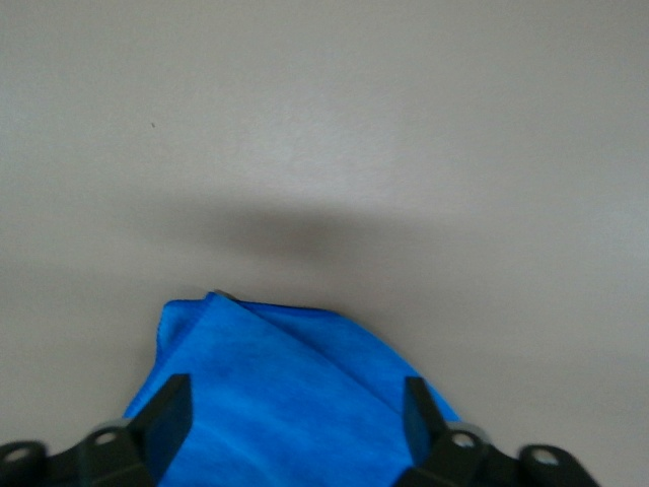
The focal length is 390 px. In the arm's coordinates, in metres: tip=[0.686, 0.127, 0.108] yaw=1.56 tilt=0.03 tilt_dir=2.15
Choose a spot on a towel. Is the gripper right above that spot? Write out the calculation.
Towel: at (298, 390)
Spot straight below the gripper: (306, 316)
Gap right in the image ≈ -0.006 m
Gap up in the image ≈ -0.054 m
Image right, in the arm's axes = (cos(yaw), sin(yaw)) = (cos(1.56), sin(1.56)) = (0.011, 1.000)
Image up, in the arm's axes = (-sin(yaw), cos(yaw)) = (-1.000, 0.011)
Move = gap right * image right + gap up * image up = -0.006 * (0.011, 1.000) + (-0.054) * (-1.000, 0.011) = (0.054, -0.007) m
Goal = tip + move = (0.686, 0.127) + (0.054, -0.007) = (0.740, 0.120) m
Length of the move = sqrt(0.054^2 + (-0.007)^2) = 0.054 m
Lined up (within 0.02 m)? 0.054 >= 0.02, so no
